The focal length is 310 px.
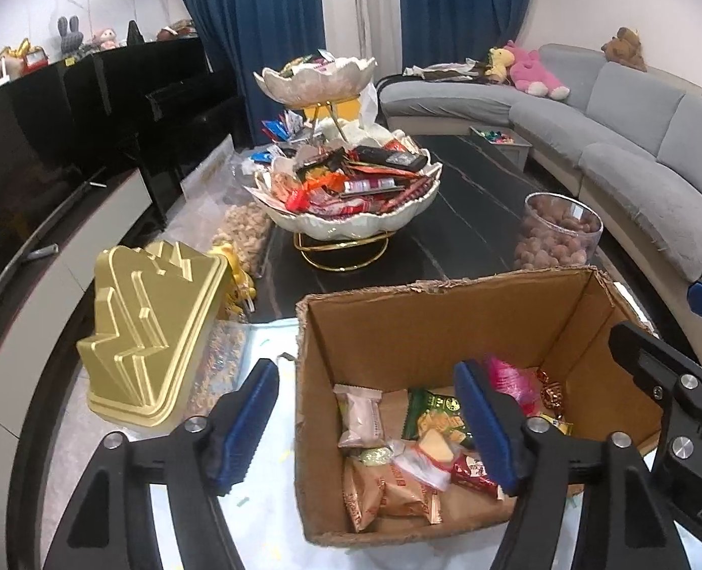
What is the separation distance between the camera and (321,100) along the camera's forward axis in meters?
0.393

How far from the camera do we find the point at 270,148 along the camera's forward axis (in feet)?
1.987

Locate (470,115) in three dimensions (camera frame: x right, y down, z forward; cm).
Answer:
(67.3, -96.9, 148.7)

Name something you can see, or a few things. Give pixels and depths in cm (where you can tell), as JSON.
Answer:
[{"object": "grey sofa", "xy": [648, 143]}, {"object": "gold stepped tin", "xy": [148, 329], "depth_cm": 22.0}, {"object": "cardboard box", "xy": [471, 344], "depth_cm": 24.1}, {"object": "black TV cabinet", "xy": [67, 143]}, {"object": "clear packet", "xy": [423, 460]}, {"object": "pink-red packet", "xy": [509, 381], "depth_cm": 23.4}]

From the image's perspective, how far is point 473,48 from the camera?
1811mm

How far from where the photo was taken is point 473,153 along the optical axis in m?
0.752

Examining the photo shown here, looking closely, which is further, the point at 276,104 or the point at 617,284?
the point at 276,104

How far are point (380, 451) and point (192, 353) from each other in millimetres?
181

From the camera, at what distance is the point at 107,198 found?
100.9 cm

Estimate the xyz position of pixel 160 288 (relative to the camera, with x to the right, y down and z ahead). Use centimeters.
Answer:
(-17.0, 0.4, 23.9)

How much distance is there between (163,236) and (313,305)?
62.32 inches

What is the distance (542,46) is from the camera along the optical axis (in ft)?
5.497

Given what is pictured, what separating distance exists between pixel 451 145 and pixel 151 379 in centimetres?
88.4

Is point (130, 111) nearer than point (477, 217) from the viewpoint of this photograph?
No

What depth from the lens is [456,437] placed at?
0.775ft

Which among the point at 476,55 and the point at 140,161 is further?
the point at 476,55

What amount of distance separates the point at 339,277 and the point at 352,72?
0.299 meters

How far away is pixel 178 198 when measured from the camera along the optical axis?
1.734 m
